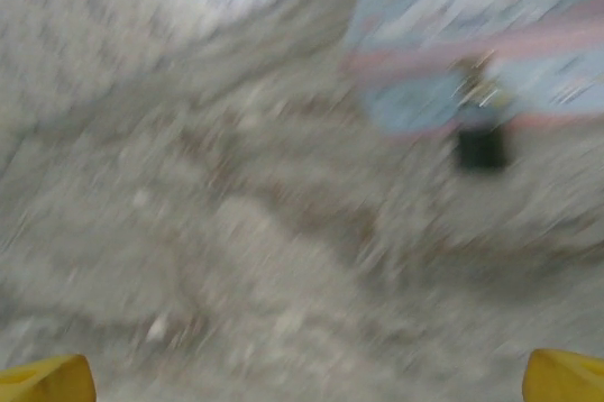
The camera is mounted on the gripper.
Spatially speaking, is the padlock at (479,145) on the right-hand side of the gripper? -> yes
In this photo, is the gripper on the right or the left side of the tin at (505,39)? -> left
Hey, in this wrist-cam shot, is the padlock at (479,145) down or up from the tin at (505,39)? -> down
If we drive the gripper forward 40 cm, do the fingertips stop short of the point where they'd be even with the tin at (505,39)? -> no
